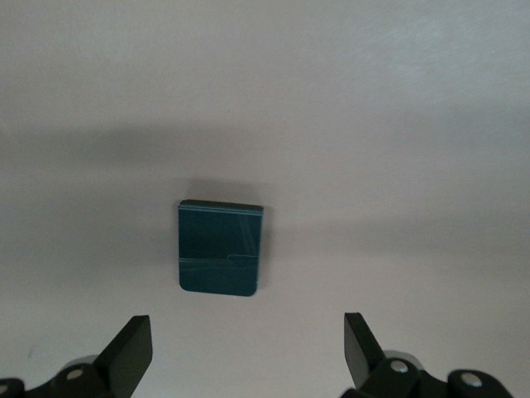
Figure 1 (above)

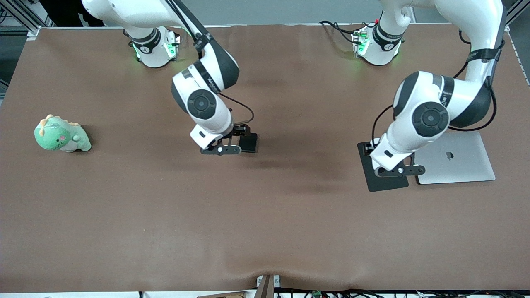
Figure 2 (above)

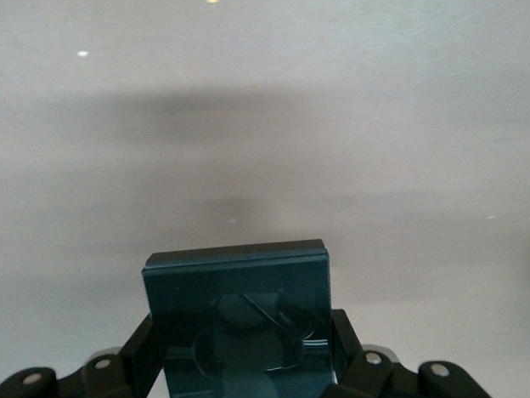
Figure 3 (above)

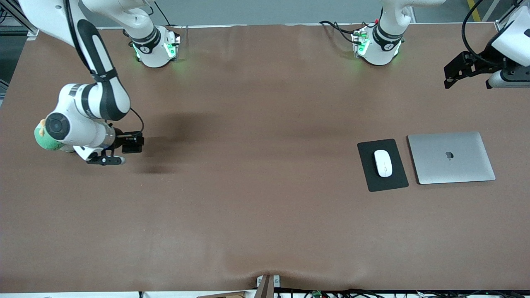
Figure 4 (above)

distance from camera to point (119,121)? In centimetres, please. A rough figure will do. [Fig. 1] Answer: 27 centimeters, roughly.
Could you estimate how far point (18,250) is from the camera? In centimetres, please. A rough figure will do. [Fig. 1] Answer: Roughly 31 centimeters.
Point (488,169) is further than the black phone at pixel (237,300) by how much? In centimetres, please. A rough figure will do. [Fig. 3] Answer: 8 centimeters, approximately.
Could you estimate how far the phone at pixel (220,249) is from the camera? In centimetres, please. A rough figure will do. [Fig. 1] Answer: The depth is 28 centimeters.
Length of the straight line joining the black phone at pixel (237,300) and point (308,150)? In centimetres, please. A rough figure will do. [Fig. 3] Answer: Just about 11 centimeters.
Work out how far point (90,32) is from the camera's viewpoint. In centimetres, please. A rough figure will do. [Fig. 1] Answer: The camera is 25 centimeters from point (90,32).
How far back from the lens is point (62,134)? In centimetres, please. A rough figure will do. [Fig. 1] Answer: 28 centimeters or so.
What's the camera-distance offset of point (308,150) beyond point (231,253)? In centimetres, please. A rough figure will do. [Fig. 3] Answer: That's about 8 centimeters.
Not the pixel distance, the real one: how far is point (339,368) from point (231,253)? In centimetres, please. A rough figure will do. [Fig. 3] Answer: Looks like 6 centimeters.
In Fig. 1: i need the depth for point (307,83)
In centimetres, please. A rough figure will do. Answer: Estimated at 25 centimeters.
